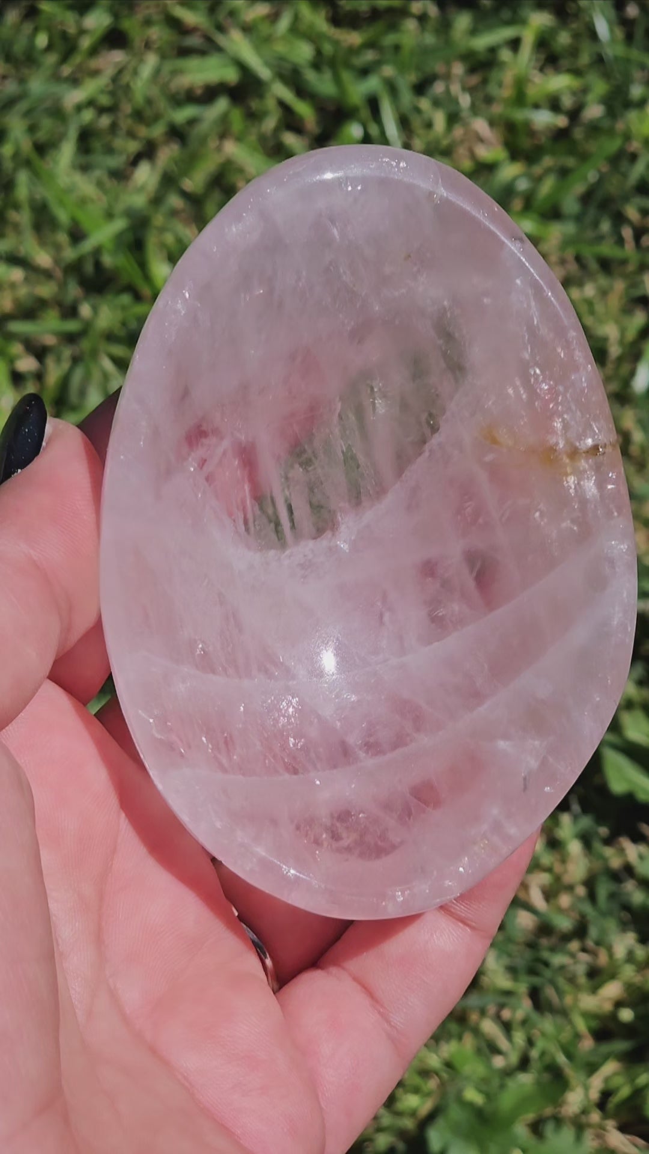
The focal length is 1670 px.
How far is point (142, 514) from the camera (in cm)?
21.1
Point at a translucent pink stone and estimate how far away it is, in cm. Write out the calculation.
Pixel: (368, 534)
Endpoints: (362, 148), (368, 915)
Apparent size = √((368 − 362)² + (915 − 148)²) = 767 px
Real size ≈ 10.2 cm
Distance = focal length × real size / apparent size = 1670 × 10.2 / 767 = 22.2 cm
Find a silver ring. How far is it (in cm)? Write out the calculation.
Pixel: (256, 945)
Endpoints: (210, 854), (279, 988)
Apparent size = √((279 − 210)² + (988 − 854)²) = 151 px
Real size ≈ 2.1 cm
Distance = focal length × real size / apparent size = 1670 × 2.1 / 151 = 23.2 cm
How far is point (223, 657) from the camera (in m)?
0.22
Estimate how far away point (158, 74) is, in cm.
28.9
